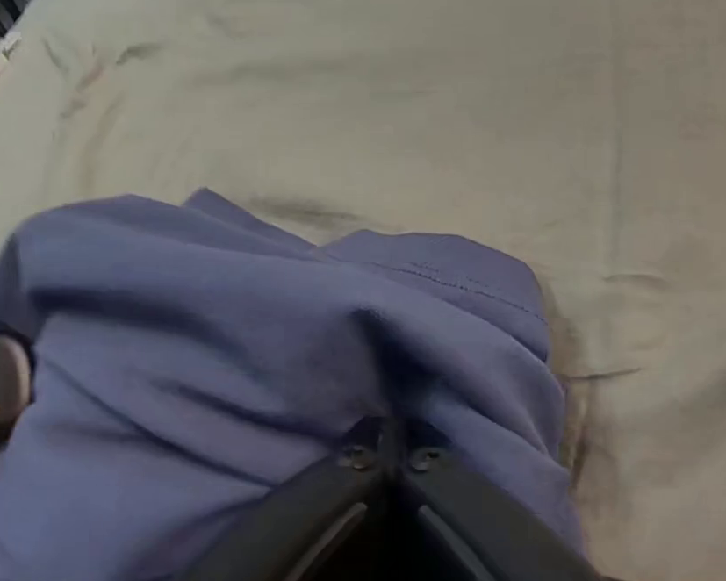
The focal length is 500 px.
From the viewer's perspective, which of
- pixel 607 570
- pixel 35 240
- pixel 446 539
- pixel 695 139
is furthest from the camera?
pixel 35 240

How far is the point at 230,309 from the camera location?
11.7 cm

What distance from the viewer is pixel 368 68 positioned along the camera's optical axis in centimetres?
19.3

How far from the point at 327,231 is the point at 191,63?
0.561 feet

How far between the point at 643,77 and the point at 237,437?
0.162m

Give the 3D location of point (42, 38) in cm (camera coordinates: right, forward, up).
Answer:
(-43.5, 51.5, 31.2)

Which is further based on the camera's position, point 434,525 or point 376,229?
point 376,229

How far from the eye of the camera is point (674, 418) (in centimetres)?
10.3

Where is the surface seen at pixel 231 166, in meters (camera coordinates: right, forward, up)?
(-0.058, 0.208, 0.053)

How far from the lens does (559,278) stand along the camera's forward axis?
0.129 m

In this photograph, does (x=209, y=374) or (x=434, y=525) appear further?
(x=209, y=374)

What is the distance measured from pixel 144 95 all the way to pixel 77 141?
0.070m

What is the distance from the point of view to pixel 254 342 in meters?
0.116

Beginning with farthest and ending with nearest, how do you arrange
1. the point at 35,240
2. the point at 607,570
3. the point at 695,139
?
the point at 35,240 > the point at 695,139 > the point at 607,570

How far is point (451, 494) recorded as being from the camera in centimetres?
8.2

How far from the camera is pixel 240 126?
0.216 m

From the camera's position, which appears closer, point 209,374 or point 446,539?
point 446,539

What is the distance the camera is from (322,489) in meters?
0.087

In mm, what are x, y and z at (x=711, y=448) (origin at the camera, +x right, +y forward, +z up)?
(80, 96, -41)

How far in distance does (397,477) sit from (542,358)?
0.047 metres

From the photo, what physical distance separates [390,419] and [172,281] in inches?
2.53

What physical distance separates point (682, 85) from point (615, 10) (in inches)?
1.77

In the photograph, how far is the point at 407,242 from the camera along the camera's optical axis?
5.20 inches
